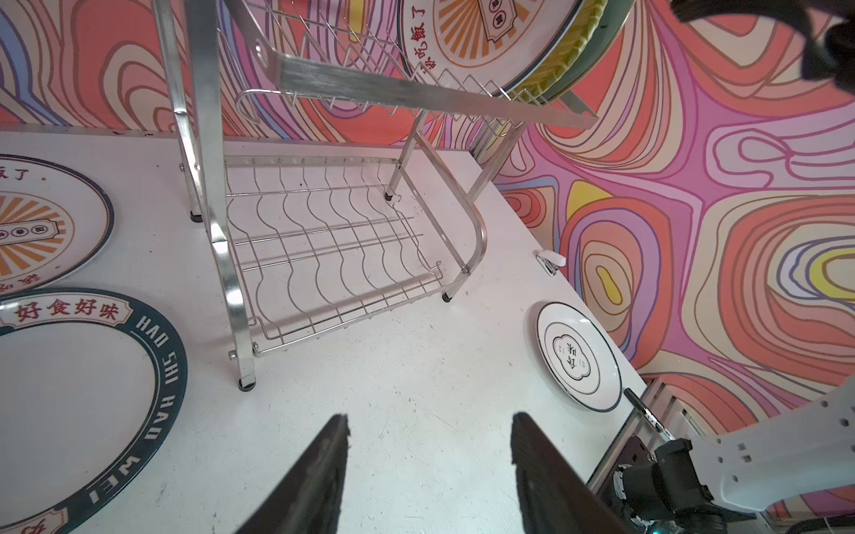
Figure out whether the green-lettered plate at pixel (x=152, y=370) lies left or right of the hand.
For the green-lettered plate at pixel (x=152, y=370), it's left.
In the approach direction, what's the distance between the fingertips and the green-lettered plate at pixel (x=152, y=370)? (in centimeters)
About 15.8 cm.
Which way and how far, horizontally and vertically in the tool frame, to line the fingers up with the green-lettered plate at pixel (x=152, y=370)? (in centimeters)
The gripper should go 26.8 cm to the left and 13.0 cm down.
